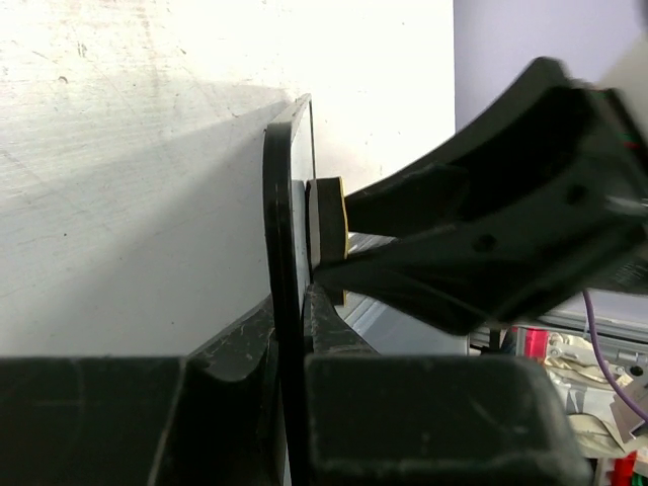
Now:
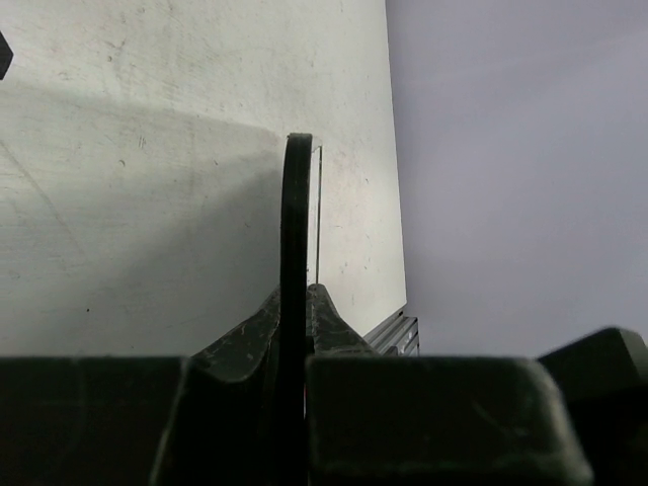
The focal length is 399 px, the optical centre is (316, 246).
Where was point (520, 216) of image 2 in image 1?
[609, 48]
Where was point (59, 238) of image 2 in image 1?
[14, 174]
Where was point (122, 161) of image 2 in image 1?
[62, 78]
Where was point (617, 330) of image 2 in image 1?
moved
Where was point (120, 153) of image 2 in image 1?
[58, 68]
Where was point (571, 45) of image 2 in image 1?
out of view
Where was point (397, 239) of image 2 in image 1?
[447, 90]
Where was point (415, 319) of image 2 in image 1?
hidden
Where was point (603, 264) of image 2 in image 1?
out of view
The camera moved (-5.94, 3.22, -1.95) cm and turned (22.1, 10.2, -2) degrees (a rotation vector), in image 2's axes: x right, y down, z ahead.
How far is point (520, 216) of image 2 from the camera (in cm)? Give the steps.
In image 1: (609, 48)
Lens distortion: small
Without the rotation = (609, 48) rotated by (-22.1, -10.2, 2) degrees = (494, 233)
Parallax in x = 494 - 520 = -26 px
Pixels from centre = 494 - 316 = 178 px
Depth = (focal length * move right - pixels from centre * move ahead) / parallax = (399 * (-5.94) - 178 * (-1.95)) / (-26) = (-2370.06 - (-347.1)) / (-26) = -2022.96 / (-26) = 77.8 cm
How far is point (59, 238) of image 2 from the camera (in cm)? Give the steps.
In image 1: (14, 174)
Lens distortion: small
Without the rotation = (14, 174) rotated by (-22.1, -10.2, 2) degrees = (-116, 317)
Parallax in x = -116 - 59 = -175 px
Pixels from centre = -116 - 316 = -432 px
Depth = (focal length * move right - pixels from centre * move ahead) / parallax = (399 * (-5.94) - (-432) * (-1.95)) / (-175) = (-2370.06 - 842.4) / (-175) = -3212.46 / (-175) = 18.4 cm
